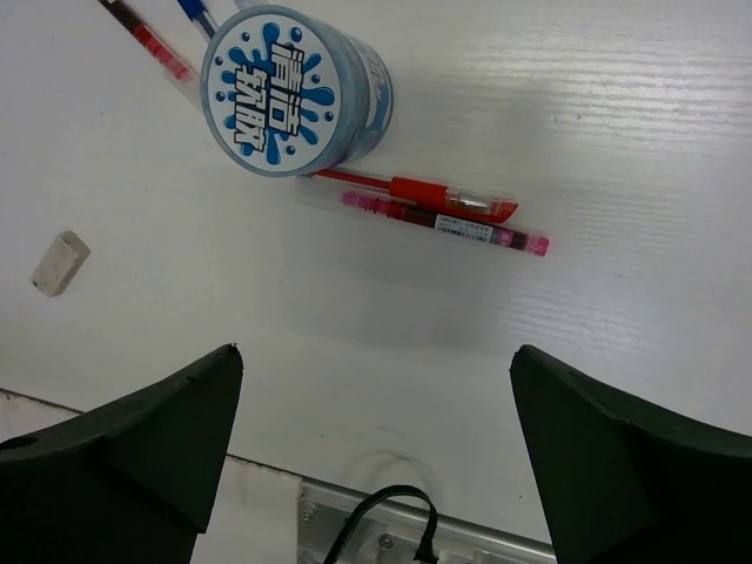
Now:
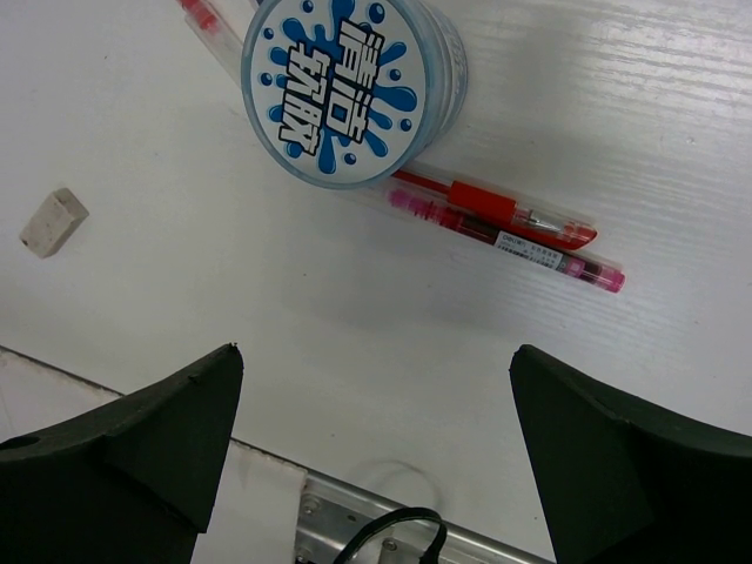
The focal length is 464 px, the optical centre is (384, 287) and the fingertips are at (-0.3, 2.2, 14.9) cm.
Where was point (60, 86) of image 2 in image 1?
[64, 142]
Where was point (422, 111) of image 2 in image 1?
[339, 103]
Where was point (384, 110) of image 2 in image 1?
[312, 107]
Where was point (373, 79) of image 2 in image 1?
[300, 84]
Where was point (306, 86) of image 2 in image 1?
[250, 97]
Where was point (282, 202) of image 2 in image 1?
[253, 216]
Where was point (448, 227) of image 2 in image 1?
[394, 217]
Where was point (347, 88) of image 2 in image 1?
[281, 94]
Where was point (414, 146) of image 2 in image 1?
[338, 133]
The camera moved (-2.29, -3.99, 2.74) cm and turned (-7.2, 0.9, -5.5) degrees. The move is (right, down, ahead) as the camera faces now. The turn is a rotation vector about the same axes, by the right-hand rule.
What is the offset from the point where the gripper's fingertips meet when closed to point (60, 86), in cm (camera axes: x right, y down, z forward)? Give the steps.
Same point in image 1: (64, 142)
Lens distortion: small
Corrected for the turn = (64, 142) rotated by (7.2, -0.9, 5.5) degrees = (55, 40)
Disparity in y = 40 - 86 = -46 px
Pixels from centre = 40 - 287 = -247 px
Depth = (focal length · move down - pixels from centre · move ahead) / disparity = (464 · (-3.99) - (-247) · 2.74) / (-46) = (-1851.36 - (-676.78)) / (-46) = -1174.58 / (-46) = 25.5 cm
Right of the camera ≈ -18.1 cm
Down from the camera ≈ -11.2 cm
From the fingertips = (right, down, depth) - fingertips = (-18.1, -11.2, 25.5) - (-0.3, 2.2, 14.9) = (-17.8, -13.4, 10.6) cm
If I closed now, would that point be between the fingertips? no
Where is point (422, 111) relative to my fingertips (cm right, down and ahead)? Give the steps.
Same point in image 1: (339, 103)
Lens distortion: small
Corrected for the turn = (339, 103) rotated by (7.2, -0.9, 5.5) degrees = (351, 27)
Disparity in y = 27 - 111 = -84 px
Pixels from centre = 27 - 287 = -260 px
Depth = (focal length · move down - pixels from centre · move ahead) / disparity = (464 · (-3.99) - (-260) · 2.74) / (-84) = (-1851.36 - (-712.4)) / (-84) = -1138.96 / (-84) = 13.6 cm
Right of the camera = (x - centre x) · depth / focal length = (422 - 384) · 13.6 / 464 = 1.1 cm
Down from the camera = (y - centre y) · depth / focal length = (111 - 287) · 13.6 / 464 = -5.2 cm
From the fingertips = (right, down, depth) - fingertips = (1.1, -5.2, 13.6) - (-0.3, 2.2, 14.9) = (1.4, -7.4, -1.3) cm
If I closed now, would that point be between the fingertips? no
